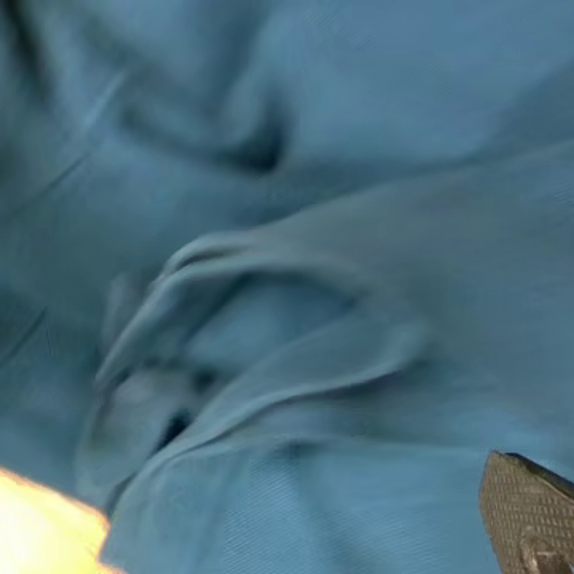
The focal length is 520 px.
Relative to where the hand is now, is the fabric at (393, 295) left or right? Right.
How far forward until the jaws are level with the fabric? 7.6 centimeters.
